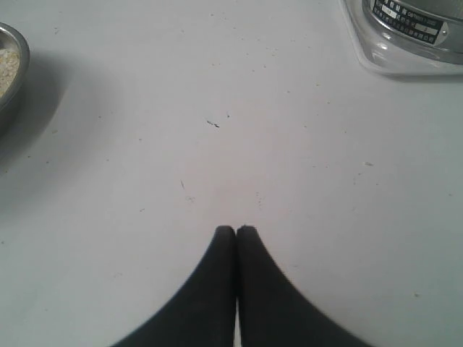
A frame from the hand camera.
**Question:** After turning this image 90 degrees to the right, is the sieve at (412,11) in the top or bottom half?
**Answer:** bottom

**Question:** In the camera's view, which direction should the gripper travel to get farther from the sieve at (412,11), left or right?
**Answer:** left

